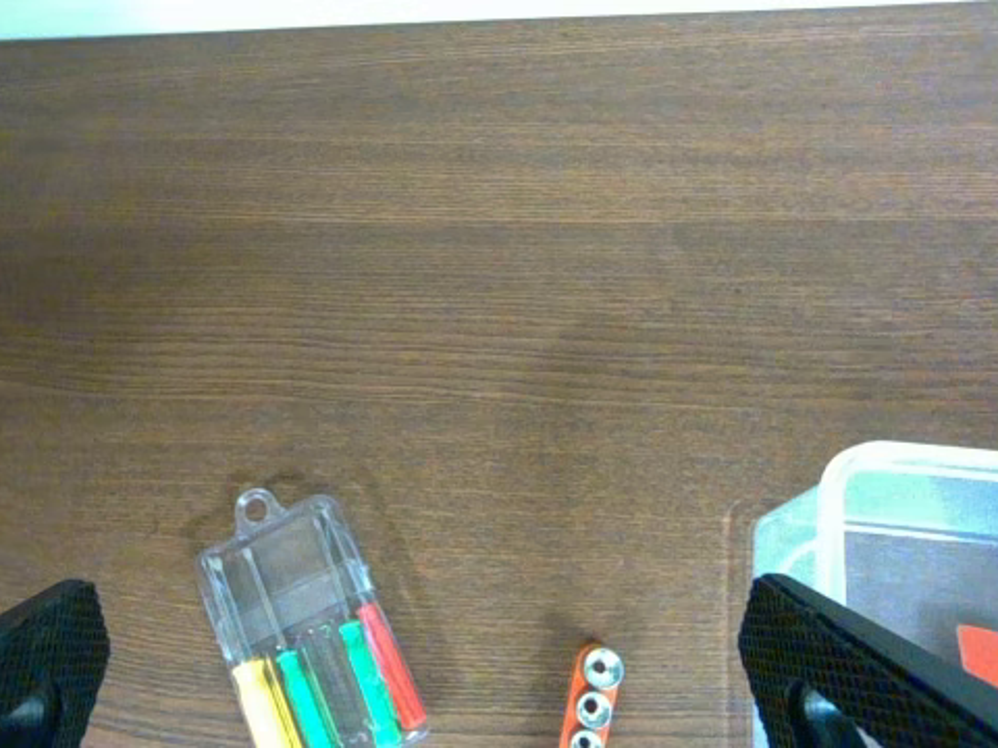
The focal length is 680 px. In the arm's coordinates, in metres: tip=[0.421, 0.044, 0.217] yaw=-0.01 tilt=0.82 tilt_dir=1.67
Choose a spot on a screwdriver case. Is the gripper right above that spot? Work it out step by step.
Screwdriver case: pixel (323, 678)
Where the gripper would land: (478, 627)
Error right in the picture ≈ -0.069 m
Error up in the picture ≈ -0.022 m
Picture right, in the arm's axes = (cos(yaw), sin(yaw)) = (cos(-0.01), sin(-0.01)) = (1.000, -0.010)
Picture up, in the arm's axes = (-sin(yaw), cos(yaw)) = (0.010, 1.000)
Move = error right · picture right + error up · picture up = -0.069 · (1.000, -0.010) + (-0.022) · (0.010, 1.000) = (-0.069, -0.021) m
Target = tip + move = (0.421, 0.044) + (-0.069, -0.021) = (0.352, 0.023) m
Length of the move = √((-0.069)² + (-0.021)²) = 0.072 m
Lined up (within 0.02 m)? 0.072 ≥ 0.02, so no
